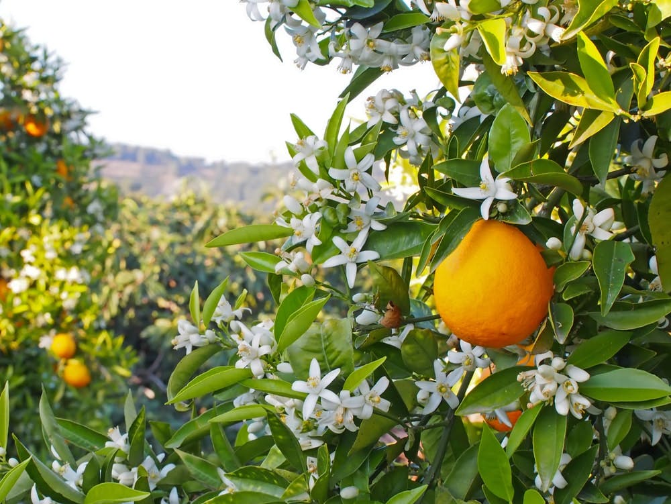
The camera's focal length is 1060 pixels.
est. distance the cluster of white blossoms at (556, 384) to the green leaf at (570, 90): 18.2 centimeters.
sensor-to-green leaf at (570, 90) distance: 64.9 centimeters.
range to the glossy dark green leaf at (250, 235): 76.9 centimeters.
